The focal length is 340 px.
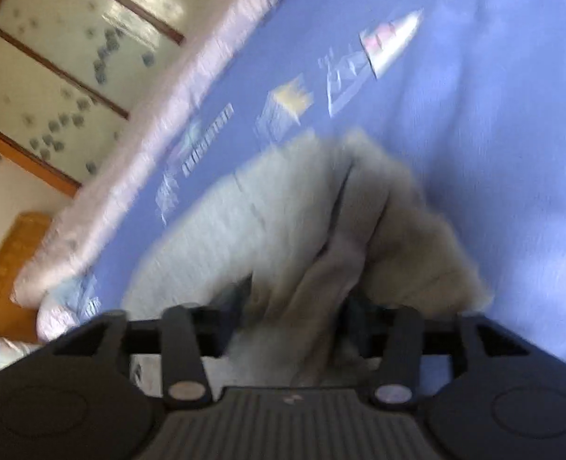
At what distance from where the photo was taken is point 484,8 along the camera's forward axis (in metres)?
0.21

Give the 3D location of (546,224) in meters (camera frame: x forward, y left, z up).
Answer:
(0.133, -0.127, 0.001)

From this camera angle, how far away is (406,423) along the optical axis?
49mm

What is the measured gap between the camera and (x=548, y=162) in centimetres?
14.0

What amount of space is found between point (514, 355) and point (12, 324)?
1.63 metres

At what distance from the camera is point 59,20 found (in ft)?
5.12

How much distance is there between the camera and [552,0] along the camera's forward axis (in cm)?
15.2

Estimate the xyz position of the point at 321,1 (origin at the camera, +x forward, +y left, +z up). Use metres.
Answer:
(0.538, -0.068, 0.419)

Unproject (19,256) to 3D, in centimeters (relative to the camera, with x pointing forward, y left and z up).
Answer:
(141.6, 135.9, -16.0)

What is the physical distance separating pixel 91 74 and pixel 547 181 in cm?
239.8

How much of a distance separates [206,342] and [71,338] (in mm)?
39

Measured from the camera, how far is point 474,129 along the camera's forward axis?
0.19 metres

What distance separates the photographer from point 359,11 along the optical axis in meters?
0.39

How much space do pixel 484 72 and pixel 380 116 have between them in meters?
0.10

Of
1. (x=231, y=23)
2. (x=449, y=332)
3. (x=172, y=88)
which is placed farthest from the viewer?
(x=172, y=88)

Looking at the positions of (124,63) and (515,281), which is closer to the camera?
(515,281)

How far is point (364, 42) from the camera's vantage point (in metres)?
0.35

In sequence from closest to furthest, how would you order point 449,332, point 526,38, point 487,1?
point 449,332 < point 526,38 < point 487,1

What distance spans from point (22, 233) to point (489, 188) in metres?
2.08

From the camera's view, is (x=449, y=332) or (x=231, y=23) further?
(x=231, y=23)

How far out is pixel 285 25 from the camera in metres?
0.63

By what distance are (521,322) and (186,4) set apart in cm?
226.5

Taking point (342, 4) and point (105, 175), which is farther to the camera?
point (105, 175)
